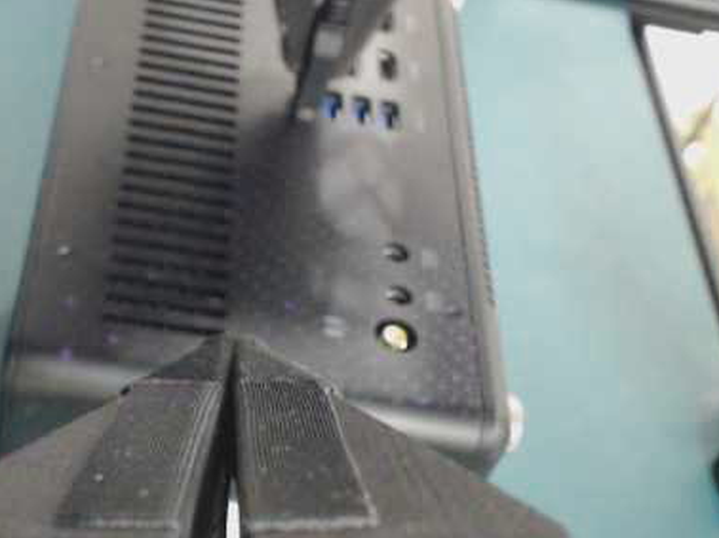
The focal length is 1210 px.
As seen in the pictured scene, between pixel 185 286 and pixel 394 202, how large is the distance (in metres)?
0.068

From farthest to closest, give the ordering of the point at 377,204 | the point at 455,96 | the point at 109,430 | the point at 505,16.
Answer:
the point at 505,16 > the point at 455,96 > the point at 377,204 > the point at 109,430

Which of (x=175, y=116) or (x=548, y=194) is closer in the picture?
(x=175, y=116)

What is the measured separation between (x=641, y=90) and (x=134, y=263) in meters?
0.514

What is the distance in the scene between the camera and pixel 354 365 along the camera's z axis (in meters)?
0.287

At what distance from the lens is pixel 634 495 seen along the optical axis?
21.13 inches

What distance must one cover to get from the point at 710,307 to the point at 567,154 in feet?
0.377

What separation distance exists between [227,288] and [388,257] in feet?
0.150

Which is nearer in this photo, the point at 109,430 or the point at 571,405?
the point at 109,430

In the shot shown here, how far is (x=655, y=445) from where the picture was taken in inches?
22.04

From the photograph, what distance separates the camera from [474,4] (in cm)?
75.3

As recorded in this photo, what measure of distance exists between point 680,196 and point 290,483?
61.9cm

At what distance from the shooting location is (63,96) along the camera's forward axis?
1.052 feet

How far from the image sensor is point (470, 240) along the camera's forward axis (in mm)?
326

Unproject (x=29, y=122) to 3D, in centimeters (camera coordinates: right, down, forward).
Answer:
(-15.9, -7.1, 57.8)

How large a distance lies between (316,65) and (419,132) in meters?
0.042

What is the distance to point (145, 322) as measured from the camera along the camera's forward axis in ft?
0.914

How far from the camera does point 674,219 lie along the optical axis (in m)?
0.671

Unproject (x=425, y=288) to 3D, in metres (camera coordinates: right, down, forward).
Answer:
(0.017, 0.005, 0.310)

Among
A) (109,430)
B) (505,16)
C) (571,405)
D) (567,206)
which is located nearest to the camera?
(109,430)

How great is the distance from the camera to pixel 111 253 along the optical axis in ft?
0.948

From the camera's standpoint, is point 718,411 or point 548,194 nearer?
point 718,411

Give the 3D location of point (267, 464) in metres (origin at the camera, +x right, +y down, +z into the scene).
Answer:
(-0.008, 0.017, 0.104)
